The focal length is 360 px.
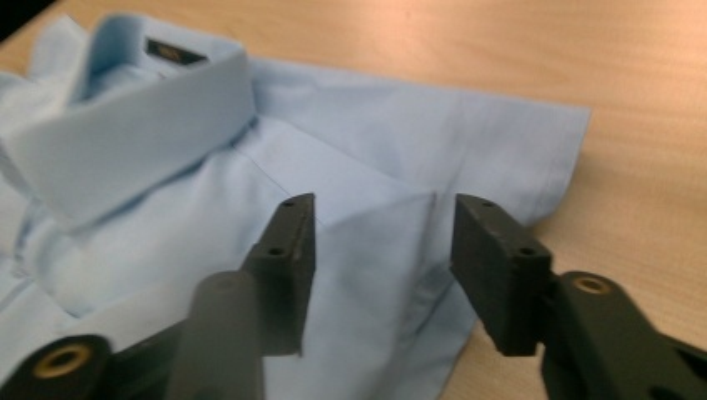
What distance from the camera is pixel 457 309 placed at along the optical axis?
116 millimetres

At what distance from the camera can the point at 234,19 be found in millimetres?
308

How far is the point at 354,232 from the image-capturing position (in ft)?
0.484

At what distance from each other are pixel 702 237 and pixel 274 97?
8.28 inches

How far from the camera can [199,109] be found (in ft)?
0.636

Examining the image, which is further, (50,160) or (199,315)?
(50,160)

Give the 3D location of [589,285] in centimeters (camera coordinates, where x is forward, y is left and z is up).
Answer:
(6.6, -4.3, -1.6)

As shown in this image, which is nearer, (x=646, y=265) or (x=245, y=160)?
(x=646, y=265)

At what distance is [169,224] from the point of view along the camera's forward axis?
18.1 centimetres

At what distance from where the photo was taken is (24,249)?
0.196 m

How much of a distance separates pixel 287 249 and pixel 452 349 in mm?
82

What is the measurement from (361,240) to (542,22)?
16.7cm

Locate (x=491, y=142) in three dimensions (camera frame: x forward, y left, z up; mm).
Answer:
(158, -60, 25)

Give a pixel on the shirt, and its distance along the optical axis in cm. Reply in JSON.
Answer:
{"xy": [376, 134], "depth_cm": 18.0}

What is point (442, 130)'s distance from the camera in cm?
16.7

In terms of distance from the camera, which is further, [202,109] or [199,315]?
[202,109]

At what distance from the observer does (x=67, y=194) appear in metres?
0.170

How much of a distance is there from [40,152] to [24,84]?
0.243 meters
